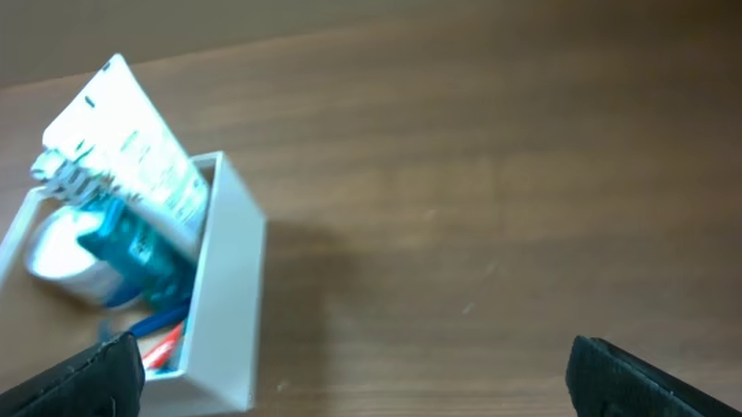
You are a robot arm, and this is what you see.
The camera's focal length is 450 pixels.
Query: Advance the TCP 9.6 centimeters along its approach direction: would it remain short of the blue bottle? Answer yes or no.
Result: yes
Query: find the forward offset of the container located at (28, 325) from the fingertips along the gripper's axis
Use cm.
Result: 21.4 centimeters
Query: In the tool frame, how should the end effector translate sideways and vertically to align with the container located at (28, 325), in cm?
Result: 28.3 centimeters left and 18.3 centimeters down
